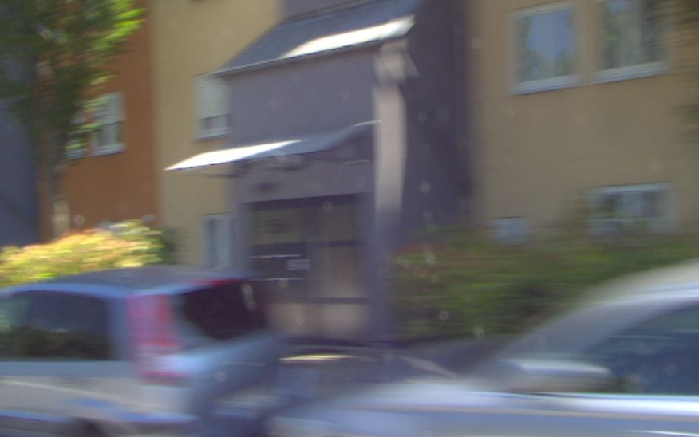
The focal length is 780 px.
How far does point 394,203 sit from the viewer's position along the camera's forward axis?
10748 mm

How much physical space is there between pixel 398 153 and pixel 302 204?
1621 mm

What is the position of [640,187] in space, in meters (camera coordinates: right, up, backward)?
(4.17, 0.41, -11.23)

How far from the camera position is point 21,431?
5.68 meters

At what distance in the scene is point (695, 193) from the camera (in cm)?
1078

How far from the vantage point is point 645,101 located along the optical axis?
1117 cm

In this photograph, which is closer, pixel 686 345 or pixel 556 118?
pixel 686 345

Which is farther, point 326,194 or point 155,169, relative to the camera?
point 155,169

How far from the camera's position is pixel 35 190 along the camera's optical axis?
18.9 meters

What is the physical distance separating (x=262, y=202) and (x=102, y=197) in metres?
7.23

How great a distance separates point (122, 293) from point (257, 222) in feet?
22.5

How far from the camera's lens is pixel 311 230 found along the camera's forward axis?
11.3 m

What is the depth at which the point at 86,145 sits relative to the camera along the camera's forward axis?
703 inches

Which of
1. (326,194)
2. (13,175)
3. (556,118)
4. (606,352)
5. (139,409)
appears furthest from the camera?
(13,175)

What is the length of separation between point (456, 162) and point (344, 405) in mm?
8390

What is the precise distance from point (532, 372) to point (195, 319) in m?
2.73

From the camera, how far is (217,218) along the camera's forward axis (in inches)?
626

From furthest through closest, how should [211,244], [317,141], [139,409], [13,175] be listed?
[13,175]
[211,244]
[317,141]
[139,409]

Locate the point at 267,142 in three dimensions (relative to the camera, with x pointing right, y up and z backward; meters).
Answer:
(-1.16, 1.03, -11.28)

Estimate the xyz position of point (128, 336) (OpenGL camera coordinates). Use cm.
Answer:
(-145, -75, -513)

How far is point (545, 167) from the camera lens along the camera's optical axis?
11971 mm

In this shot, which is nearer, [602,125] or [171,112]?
[602,125]

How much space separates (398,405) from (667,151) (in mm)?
8451
